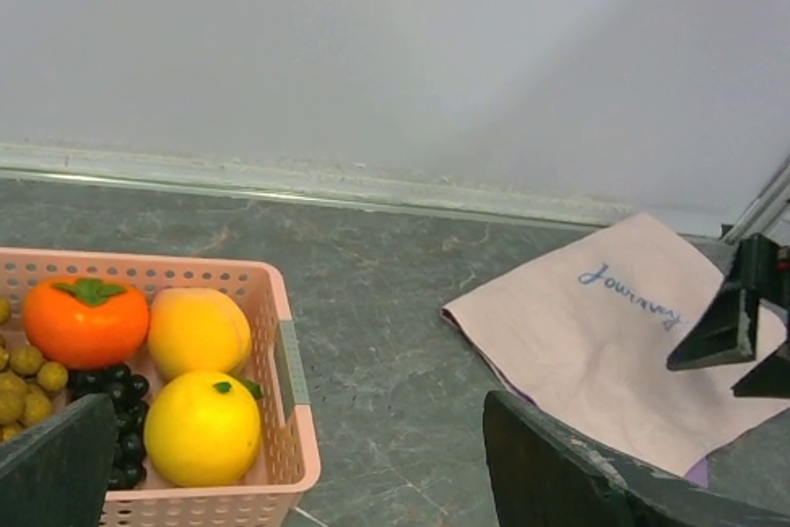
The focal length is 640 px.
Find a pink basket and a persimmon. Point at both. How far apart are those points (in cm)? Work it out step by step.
Pink basket: pixel (160, 511), depth ~ 38.4 cm
Persimmon: pixel (88, 322), depth ~ 43.9 cm
Offset in the image plane ~ 13.0 cm
Depth offset = 43.9 - 38.4 = 5.5 cm
Distance = sqrt(offset in the image plane**2 + depth offset**2) = sqrt(13.0**2 + 5.5**2) = 14.1 cm
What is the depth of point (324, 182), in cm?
76.1
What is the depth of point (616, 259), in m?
0.75
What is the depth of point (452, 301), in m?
0.65
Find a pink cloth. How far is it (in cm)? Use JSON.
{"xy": [579, 327], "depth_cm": 65.1}
